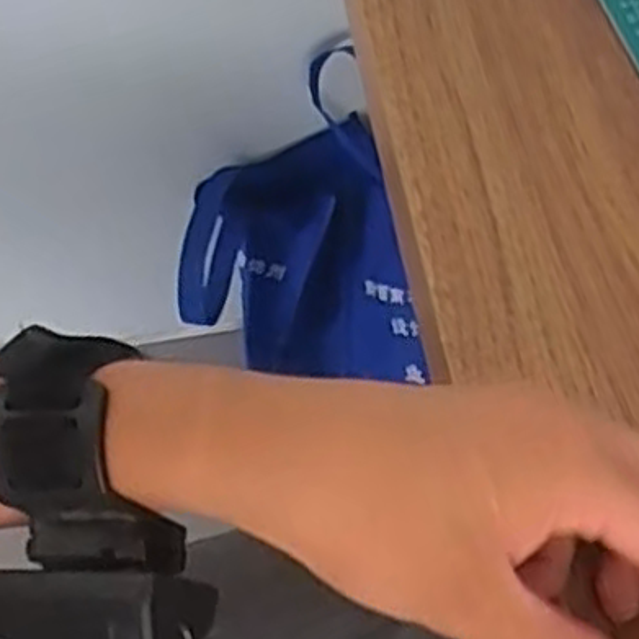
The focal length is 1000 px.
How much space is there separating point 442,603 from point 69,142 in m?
0.699

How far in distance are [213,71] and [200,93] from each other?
28 mm

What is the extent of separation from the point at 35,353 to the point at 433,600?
124 millimetres

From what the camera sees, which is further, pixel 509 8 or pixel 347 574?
pixel 509 8

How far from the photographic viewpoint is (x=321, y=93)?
2.645 feet

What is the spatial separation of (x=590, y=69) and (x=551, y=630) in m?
0.263

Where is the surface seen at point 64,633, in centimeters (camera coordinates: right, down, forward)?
(-7.0, 8.7, 28.5)

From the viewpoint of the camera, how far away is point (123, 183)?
0.905 metres

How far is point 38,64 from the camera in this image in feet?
2.650

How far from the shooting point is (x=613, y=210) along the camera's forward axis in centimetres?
38.8

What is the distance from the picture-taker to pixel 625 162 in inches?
15.83

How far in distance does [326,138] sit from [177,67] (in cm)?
14.6

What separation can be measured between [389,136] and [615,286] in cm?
11.2

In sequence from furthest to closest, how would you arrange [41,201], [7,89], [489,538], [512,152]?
[41,201]
[7,89]
[512,152]
[489,538]

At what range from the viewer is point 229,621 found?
1.558 ft

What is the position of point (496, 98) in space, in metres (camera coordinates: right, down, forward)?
(0.075, -0.094, 0.419)

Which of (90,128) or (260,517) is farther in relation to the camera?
(90,128)

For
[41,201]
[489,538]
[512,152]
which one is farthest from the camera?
[41,201]

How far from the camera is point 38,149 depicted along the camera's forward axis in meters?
0.878

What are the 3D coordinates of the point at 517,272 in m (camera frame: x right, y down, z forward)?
(0.075, -0.018, 0.373)

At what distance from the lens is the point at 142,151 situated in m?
0.880

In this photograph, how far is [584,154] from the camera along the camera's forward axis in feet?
1.324
